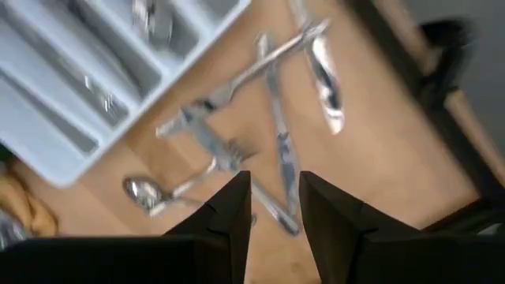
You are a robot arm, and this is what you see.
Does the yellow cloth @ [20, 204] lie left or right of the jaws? left
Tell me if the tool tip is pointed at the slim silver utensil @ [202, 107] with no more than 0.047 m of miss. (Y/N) N
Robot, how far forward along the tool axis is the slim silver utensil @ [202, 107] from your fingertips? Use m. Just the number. 0.194
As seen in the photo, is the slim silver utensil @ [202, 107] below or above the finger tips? above
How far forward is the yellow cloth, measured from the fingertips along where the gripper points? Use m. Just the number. 0.195
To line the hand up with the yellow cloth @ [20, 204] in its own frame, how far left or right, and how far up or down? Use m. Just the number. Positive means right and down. [-0.324, 0.146]
